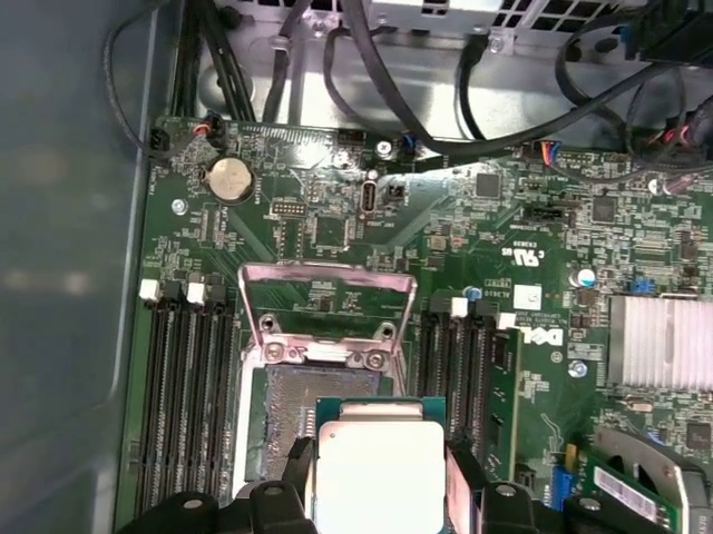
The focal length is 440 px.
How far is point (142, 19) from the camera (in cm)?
19.6
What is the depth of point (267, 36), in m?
0.232
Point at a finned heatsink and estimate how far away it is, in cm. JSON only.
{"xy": [662, 336], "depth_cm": 20.4}
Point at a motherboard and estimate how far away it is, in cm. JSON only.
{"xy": [501, 267], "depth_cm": 21.3}
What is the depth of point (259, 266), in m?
0.151
